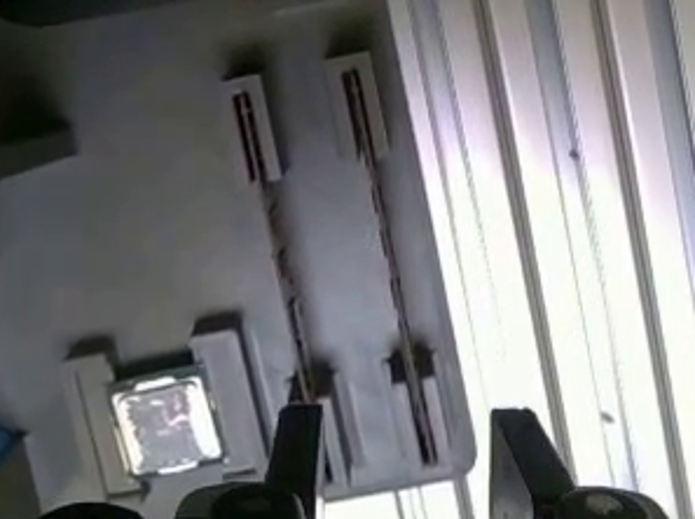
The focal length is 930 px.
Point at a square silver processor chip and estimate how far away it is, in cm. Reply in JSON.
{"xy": [164, 412], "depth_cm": 32.0}
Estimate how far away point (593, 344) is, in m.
0.331
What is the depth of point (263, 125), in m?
0.301
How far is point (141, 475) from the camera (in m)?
0.324
